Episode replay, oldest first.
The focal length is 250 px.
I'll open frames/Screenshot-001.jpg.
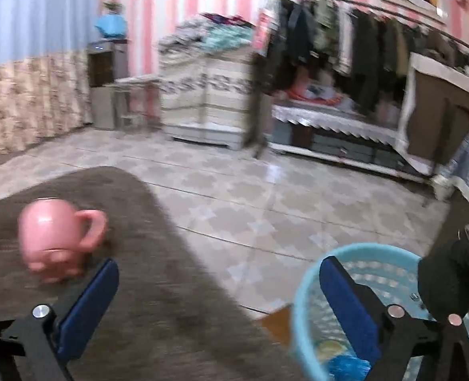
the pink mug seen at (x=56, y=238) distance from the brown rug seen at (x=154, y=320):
12 cm.
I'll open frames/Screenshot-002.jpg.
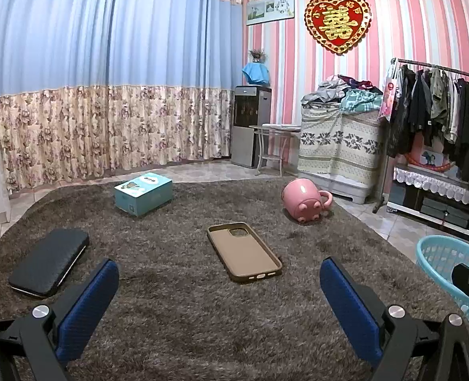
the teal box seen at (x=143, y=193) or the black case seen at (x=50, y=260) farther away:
The teal box.
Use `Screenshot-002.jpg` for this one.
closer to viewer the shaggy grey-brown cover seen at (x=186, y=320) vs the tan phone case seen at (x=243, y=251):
The shaggy grey-brown cover.
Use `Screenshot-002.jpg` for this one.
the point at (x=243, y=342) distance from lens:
20 cm.
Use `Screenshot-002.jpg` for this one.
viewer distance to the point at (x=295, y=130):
253 cm.
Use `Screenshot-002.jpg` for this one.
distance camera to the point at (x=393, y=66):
162 cm.
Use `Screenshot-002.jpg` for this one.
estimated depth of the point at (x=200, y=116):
290 cm.
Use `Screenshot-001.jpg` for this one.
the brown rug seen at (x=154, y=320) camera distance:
18 cm.
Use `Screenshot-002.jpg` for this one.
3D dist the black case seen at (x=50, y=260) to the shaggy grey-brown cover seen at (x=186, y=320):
21 cm.
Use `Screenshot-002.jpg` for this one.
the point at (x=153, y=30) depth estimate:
215 cm.
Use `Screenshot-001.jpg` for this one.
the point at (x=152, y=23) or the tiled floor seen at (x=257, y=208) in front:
The tiled floor seen at (x=257, y=208).
